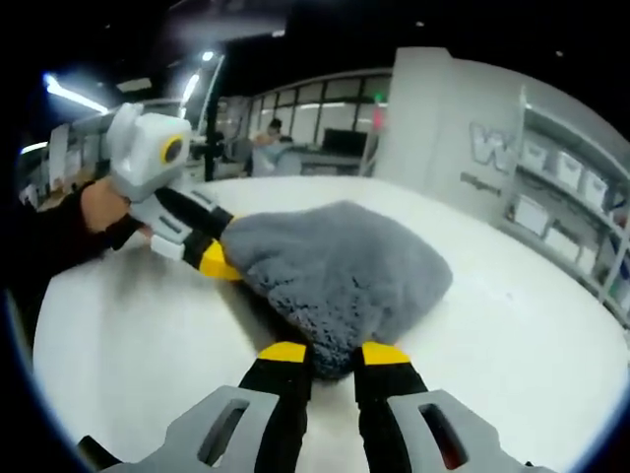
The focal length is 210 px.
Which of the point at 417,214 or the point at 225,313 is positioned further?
the point at 417,214

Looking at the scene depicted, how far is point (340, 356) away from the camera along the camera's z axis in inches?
3.69

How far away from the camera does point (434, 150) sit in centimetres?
220.3

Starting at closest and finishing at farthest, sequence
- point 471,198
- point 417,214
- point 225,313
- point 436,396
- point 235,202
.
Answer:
point 436,396 → point 225,313 → point 235,202 → point 417,214 → point 471,198

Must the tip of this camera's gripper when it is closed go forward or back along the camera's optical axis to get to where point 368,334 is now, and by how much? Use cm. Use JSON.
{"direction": "back", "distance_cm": 2.3}

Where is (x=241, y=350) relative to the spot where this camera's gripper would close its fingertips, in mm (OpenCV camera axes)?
(-76, 22, 6)

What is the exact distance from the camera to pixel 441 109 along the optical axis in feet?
6.360

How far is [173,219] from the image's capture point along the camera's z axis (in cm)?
16.0

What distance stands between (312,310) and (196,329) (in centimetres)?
10.9

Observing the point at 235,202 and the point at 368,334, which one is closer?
the point at 368,334

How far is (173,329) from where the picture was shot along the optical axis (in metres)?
0.129

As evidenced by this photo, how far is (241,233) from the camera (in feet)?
0.598

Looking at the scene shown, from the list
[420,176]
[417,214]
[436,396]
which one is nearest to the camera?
[436,396]

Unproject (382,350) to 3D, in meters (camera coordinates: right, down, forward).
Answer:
(0.027, 0.051, 0.091)

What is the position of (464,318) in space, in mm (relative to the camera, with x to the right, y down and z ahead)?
(158, 83, 195)

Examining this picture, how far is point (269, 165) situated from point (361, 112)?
2.271 m

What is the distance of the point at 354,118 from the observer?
11.503 ft

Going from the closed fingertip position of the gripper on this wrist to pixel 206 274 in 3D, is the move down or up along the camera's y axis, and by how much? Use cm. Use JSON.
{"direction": "up", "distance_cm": 3.0}

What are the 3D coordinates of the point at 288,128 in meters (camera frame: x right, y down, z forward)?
(-1.016, -3.089, 4.781)

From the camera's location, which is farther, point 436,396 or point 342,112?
point 342,112

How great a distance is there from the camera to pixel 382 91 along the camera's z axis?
9.584 ft

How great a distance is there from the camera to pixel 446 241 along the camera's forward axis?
15.89 inches

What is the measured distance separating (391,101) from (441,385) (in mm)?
3107

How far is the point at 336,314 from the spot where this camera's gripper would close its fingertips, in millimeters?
29

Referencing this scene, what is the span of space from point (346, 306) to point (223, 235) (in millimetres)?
138

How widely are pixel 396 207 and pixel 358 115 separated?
3.762 metres

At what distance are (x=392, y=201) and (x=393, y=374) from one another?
2.040 ft
